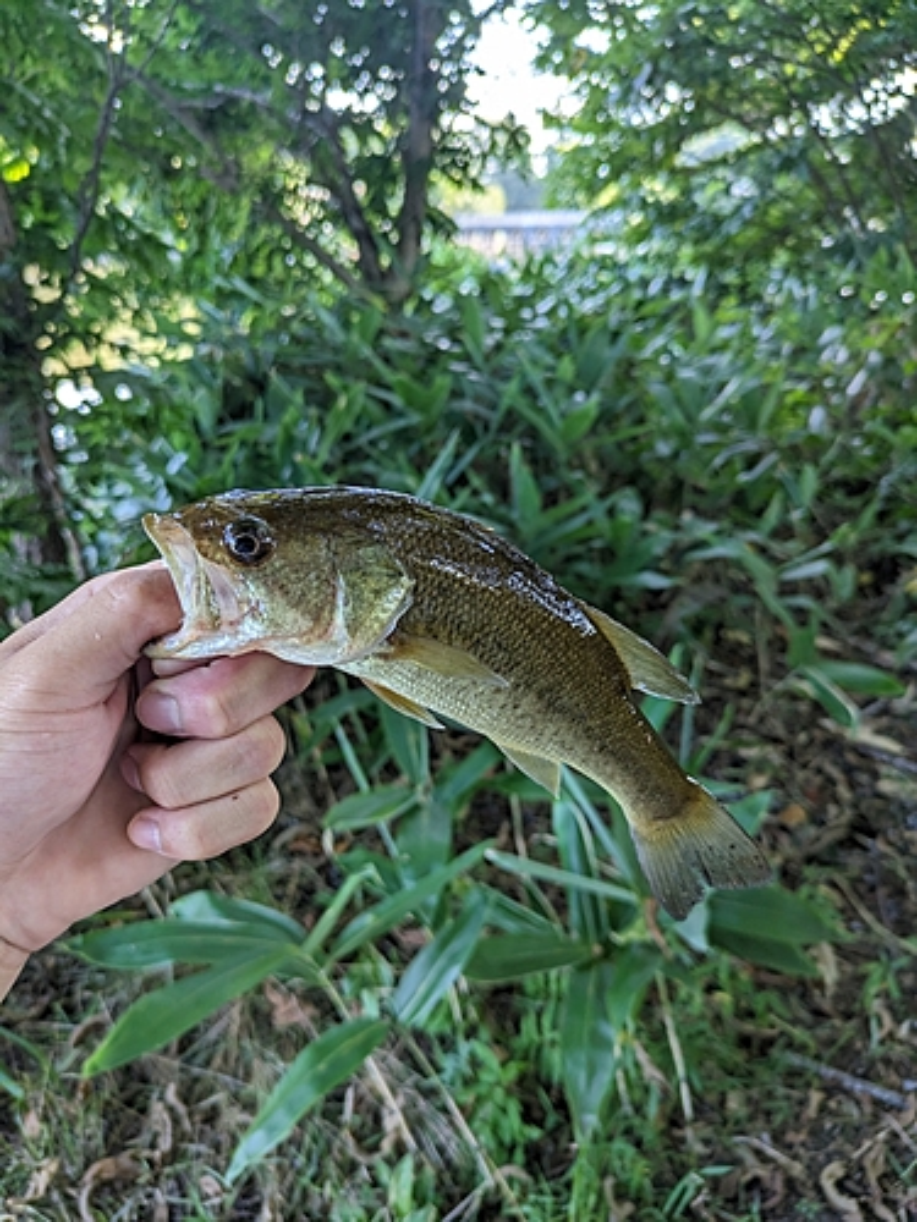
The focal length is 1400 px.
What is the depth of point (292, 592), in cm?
56.9
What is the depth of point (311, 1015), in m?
1.026
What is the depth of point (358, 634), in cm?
57.5
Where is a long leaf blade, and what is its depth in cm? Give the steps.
Location: (179, 1008)
Opposite edges: (84, 1066), (284, 947)
Size in the image = √((284 - 84)² + (1066 - 947)²) = 233 px
Actual size ≈ 14.0 cm
Distance = focal length · actual size / size in the image = 1400 · 14.0 / 233 = 84.1 cm
